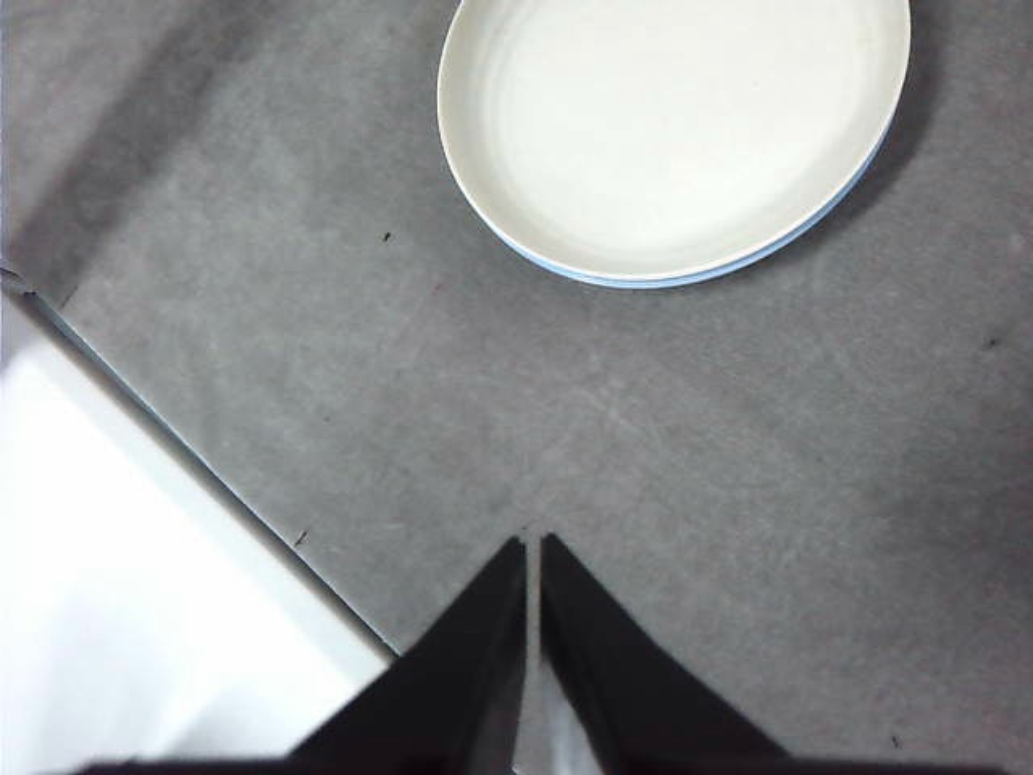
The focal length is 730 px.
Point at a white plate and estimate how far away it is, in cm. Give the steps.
Position in the image: (643, 144)
Edge pixels: (443, 143), (878, 143)
Apparent span = 878 - 443 = 435 px
Actual span ≈ 18.7 cm
Distance = focal length * actual span / apparent span = 730 * 18.7 / 435 = 31.4 cm
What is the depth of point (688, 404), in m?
0.315
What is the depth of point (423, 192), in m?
0.379
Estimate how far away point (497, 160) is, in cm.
35.5
